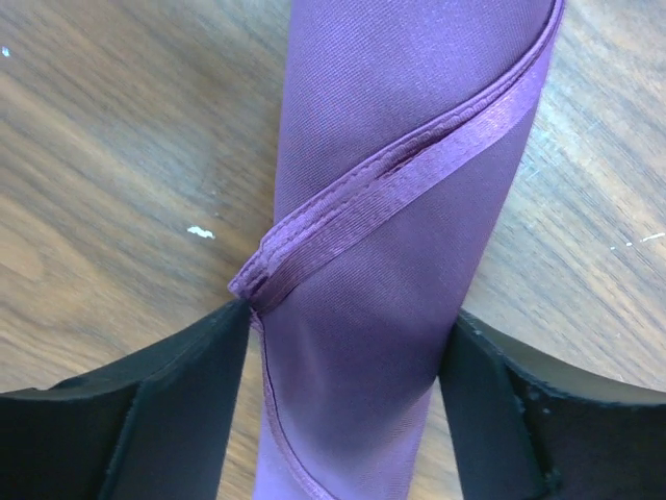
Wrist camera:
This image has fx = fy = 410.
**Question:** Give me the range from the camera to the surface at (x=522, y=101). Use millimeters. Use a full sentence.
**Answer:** The distance between the lens and the surface at (x=522, y=101) is 98 millimeters.

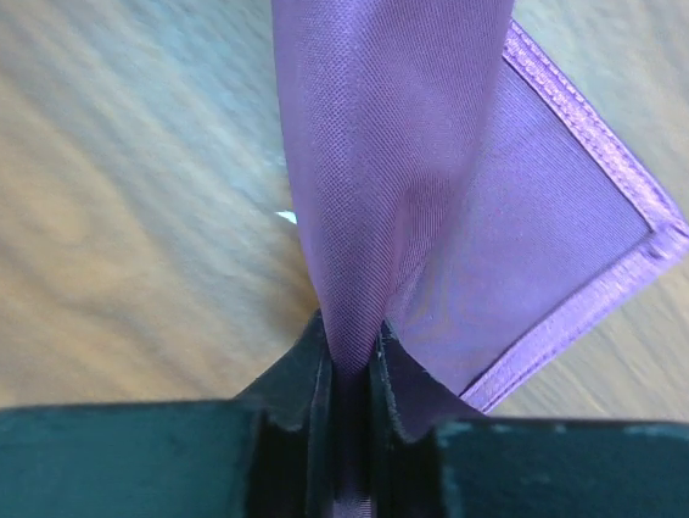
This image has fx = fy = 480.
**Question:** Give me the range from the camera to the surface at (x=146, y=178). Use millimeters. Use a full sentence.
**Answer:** The distance between the lens and the surface at (x=146, y=178) is 136 millimeters.

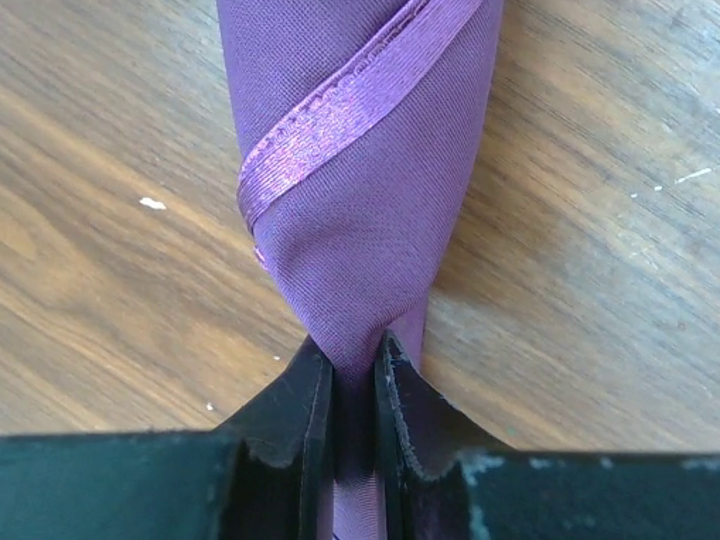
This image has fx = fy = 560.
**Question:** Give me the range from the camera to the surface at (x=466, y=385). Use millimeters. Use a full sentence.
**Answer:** The distance between the lens and the surface at (x=466, y=385) is 178 millimeters.

